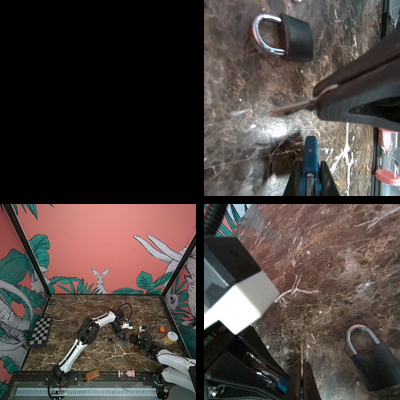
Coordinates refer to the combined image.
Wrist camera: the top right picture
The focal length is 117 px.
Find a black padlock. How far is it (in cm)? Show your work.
Pixel: (297, 38)
Edge pixels: (251, 24), (313, 47)
Size in the image = sqrt((313 - 251)**2 + (47 - 24)**2) = 66 px
Actual size ~ 4.9 cm
Distance = focal length * actual size / size in the image = 117 * 4.9 / 66 = 8.7 cm
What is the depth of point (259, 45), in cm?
8.1
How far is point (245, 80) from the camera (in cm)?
8.1
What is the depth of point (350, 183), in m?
0.18
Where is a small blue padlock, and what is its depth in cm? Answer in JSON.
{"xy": [310, 151], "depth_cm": 8.8}
